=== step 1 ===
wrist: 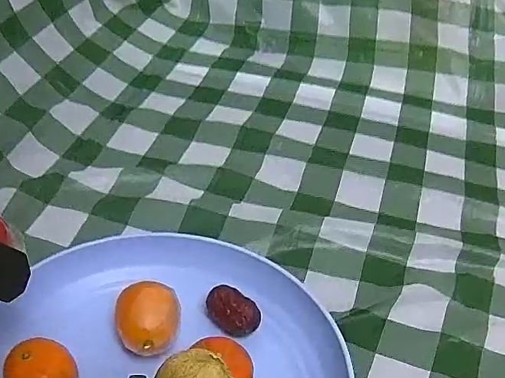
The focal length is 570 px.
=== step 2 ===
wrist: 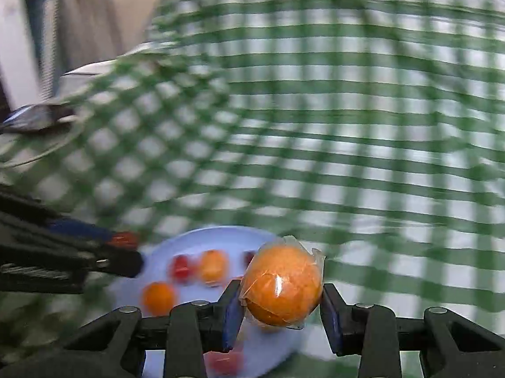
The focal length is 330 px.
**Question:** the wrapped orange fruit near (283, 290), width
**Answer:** About 3.3 centimeters.

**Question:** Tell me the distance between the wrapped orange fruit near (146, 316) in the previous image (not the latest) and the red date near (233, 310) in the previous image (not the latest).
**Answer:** It comes to 4.8 centimeters.

